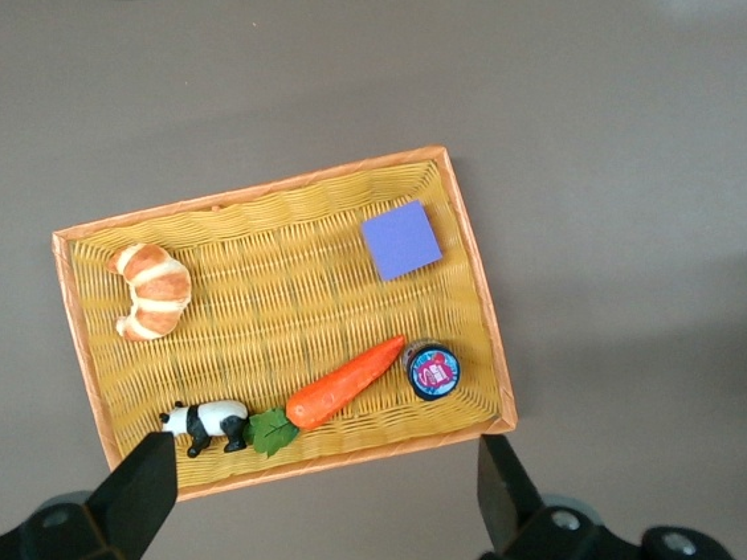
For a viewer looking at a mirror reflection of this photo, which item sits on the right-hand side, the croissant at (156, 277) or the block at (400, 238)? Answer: the croissant
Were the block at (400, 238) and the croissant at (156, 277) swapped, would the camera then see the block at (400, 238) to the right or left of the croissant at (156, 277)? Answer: left
